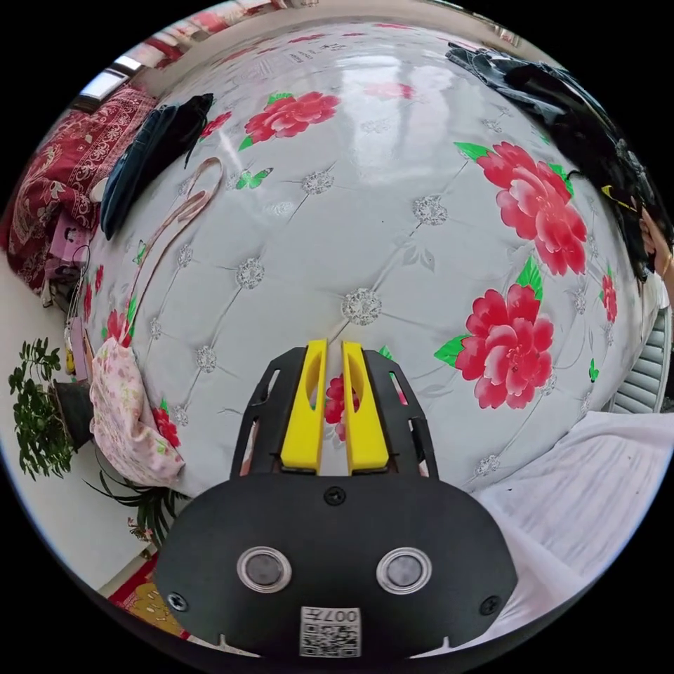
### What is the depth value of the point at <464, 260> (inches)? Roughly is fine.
approximately 7 in

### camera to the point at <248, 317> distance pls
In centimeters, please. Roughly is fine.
approximately 21 cm

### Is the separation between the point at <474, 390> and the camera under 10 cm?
no

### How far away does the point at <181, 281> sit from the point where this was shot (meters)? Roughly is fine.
approximately 0.22 m

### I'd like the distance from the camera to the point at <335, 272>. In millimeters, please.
approximately 193 mm

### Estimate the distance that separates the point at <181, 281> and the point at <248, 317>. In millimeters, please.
approximately 141 mm

